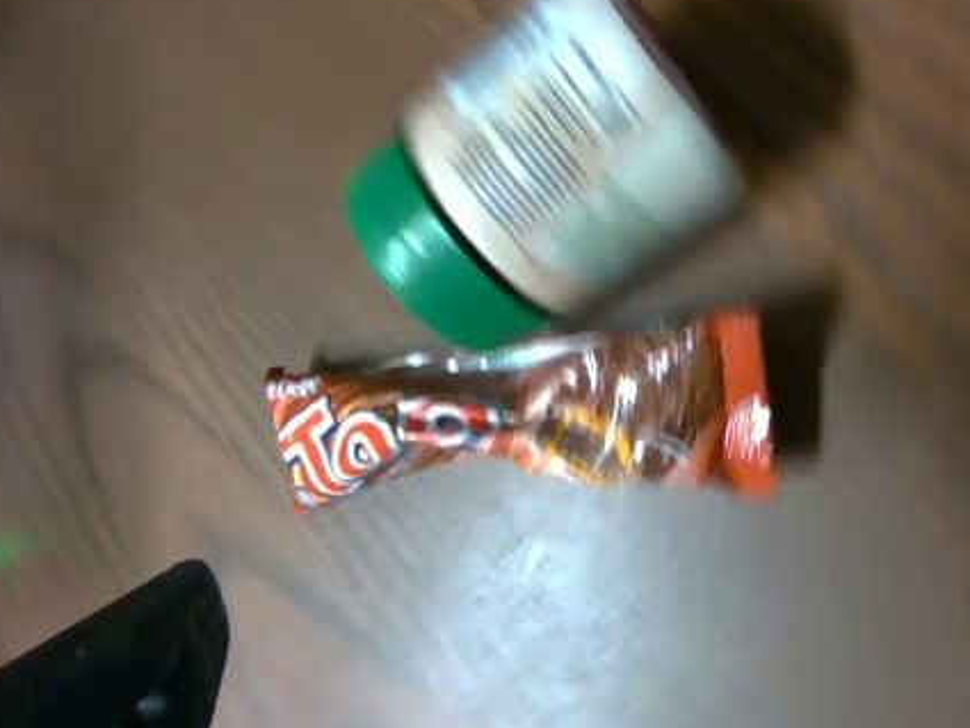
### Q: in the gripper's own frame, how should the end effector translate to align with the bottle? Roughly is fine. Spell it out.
Left by six millimetres and up by thirty-eight millimetres

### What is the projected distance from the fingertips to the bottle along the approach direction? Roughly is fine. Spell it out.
Eighty-eight millimetres

